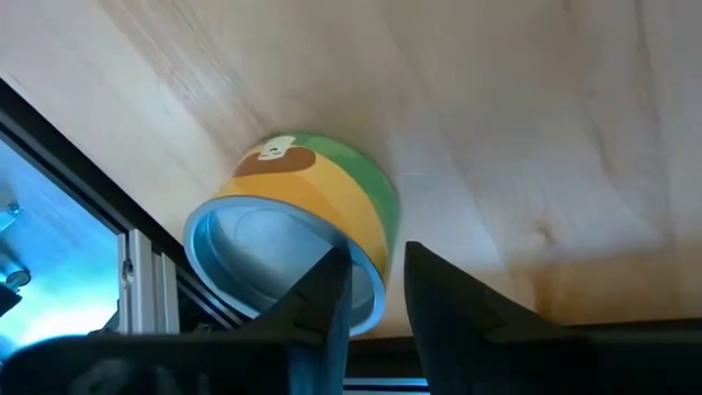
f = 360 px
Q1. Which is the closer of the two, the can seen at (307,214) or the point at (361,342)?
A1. The nearer one is the can seen at (307,214).

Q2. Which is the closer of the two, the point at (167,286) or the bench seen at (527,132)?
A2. The nearer one is the bench seen at (527,132).

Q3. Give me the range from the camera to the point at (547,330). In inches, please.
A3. Around 2 inches.

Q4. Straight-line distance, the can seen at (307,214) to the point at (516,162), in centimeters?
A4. Roughly 6 centimeters in a straight line.

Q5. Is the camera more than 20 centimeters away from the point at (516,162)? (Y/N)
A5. N.

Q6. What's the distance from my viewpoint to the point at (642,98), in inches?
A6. Maybe 3 inches.

